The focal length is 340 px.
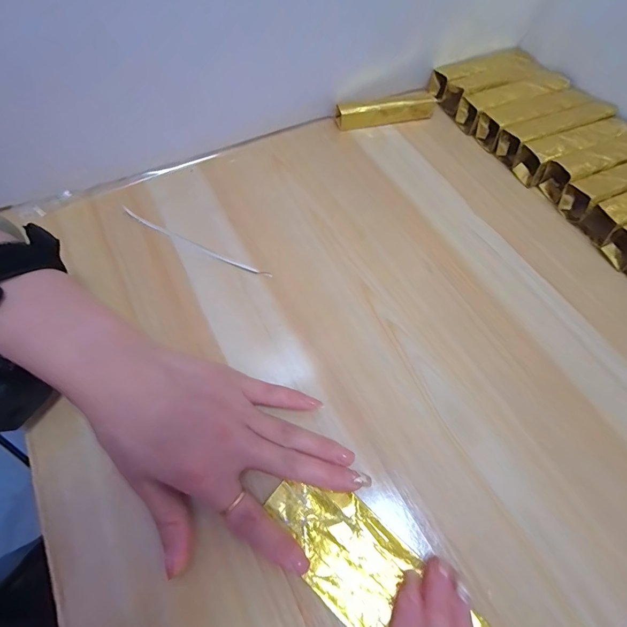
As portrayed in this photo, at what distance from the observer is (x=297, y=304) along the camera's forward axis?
0.271 metres

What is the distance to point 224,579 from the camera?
0.186 meters

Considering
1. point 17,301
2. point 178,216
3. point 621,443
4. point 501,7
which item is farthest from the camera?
point 501,7

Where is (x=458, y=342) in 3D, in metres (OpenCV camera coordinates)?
(0.112, 0.022, 0.265)

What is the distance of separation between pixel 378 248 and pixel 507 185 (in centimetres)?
17.2

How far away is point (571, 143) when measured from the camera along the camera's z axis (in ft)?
1.116

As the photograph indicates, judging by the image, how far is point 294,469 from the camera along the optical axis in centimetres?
20.4

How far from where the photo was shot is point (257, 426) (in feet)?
0.678

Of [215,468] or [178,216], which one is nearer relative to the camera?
[215,468]

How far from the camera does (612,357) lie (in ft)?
0.877

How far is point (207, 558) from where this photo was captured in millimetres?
189

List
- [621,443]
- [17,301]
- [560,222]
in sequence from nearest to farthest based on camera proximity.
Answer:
[17,301] < [621,443] < [560,222]

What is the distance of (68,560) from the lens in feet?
0.605

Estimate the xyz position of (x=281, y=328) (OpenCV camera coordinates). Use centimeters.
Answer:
(-2.5, 1.1, 26.3)

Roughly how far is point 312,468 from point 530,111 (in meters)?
0.417

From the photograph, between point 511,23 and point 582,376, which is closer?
point 582,376

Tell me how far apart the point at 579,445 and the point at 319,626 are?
0.197 metres

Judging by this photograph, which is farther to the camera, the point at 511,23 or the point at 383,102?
the point at 511,23

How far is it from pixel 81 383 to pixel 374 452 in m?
0.179

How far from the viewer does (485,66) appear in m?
0.395

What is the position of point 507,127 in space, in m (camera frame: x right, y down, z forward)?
(0.197, -0.189, 0.349)

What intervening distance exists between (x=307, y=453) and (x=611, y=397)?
0.742ft

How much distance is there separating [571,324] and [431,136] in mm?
249
